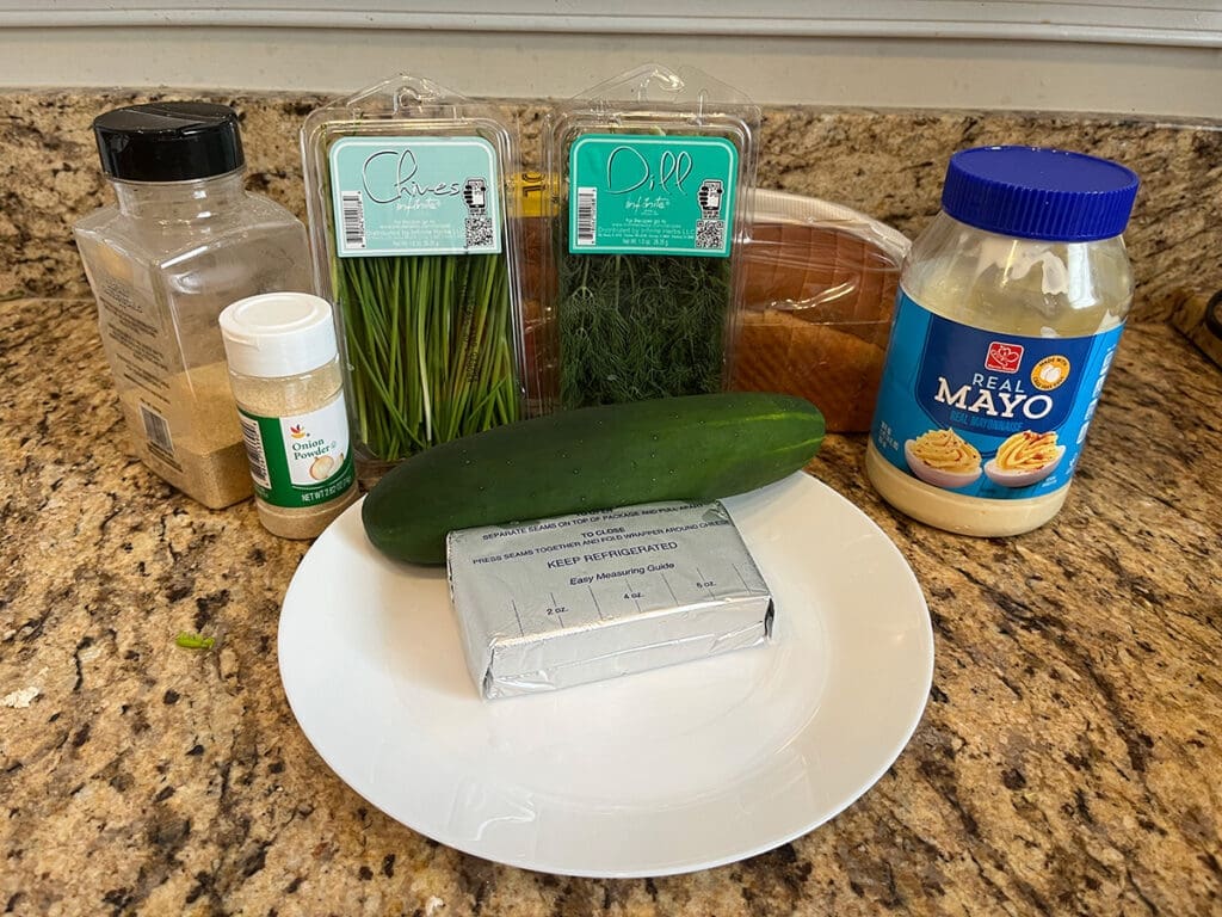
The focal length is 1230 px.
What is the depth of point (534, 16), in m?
0.650
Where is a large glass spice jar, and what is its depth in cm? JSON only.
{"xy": [181, 282], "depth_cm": 54.0}
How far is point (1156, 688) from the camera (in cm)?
50.5
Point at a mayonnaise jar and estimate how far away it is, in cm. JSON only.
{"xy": [1001, 338], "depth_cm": 52.2}
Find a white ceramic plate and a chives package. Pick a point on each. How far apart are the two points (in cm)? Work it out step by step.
White ceramic plate: pixel (627, 728), depth: about 47.9 cm
Chives package: pixel (415, 263), depth: about 56.4 cm
Difference in the image plane: about 21.7 cm
Depth difference = 56.4 - 47.9 = 8.5 cm
Total distance = sqrt(difference in the image plane^2 + depth difference^2) = sqrt(21.7^2 + 8.5^2) = 23.3 cm
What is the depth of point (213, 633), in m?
0.520
